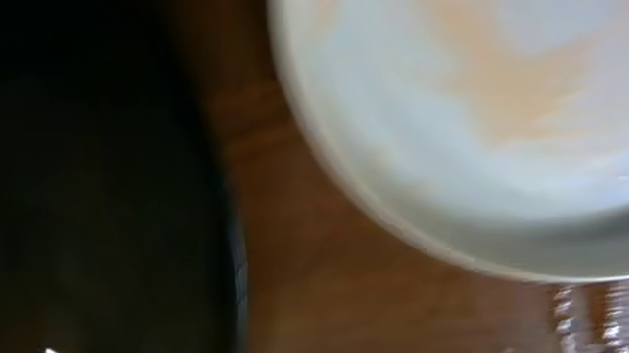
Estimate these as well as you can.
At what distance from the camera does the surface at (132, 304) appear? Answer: 23.1 centimeters.
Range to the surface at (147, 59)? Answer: Its depth is about 20.1 centimeters.
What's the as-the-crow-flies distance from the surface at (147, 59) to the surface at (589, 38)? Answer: approx 16.5 centimeters
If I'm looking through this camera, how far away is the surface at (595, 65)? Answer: Estimated at 17.5 centimeters.
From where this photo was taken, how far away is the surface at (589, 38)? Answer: It's about 17.3 centimeters away.
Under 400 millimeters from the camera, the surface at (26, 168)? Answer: Yes.
